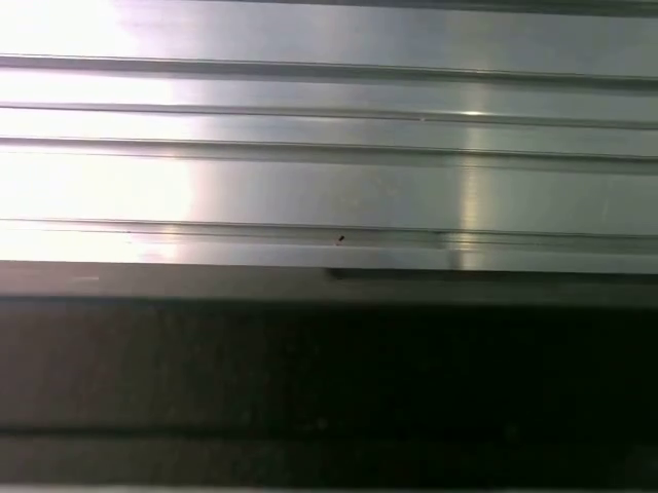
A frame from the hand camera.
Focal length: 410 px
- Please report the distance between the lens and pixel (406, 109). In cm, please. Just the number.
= 19.9
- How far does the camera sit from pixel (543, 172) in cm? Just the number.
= 20.9
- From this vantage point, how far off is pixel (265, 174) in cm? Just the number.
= 20.9
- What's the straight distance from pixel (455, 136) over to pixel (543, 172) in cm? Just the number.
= 5.1
